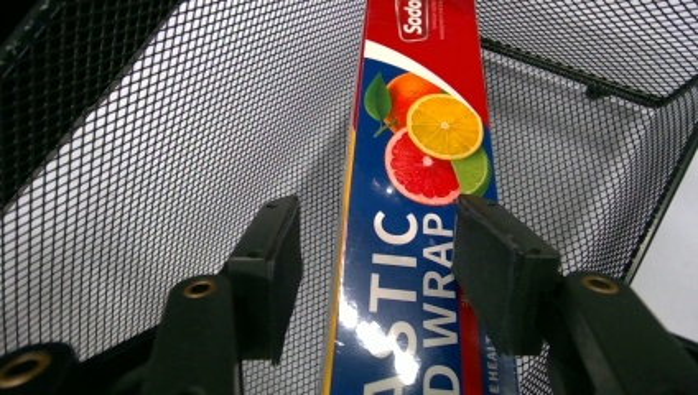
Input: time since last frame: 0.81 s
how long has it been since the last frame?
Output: it's been 0.81 s since the last frame.
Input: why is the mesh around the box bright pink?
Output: the mesh isn't pink, it's black.
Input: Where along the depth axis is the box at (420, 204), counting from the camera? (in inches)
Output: ~3.9 inches
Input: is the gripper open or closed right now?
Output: it's open, with a wide gap between the two fingers.
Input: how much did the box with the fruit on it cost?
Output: i can't tell what it cost from the photo.
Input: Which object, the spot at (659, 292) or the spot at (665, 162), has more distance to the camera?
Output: The spot at (659, 292)
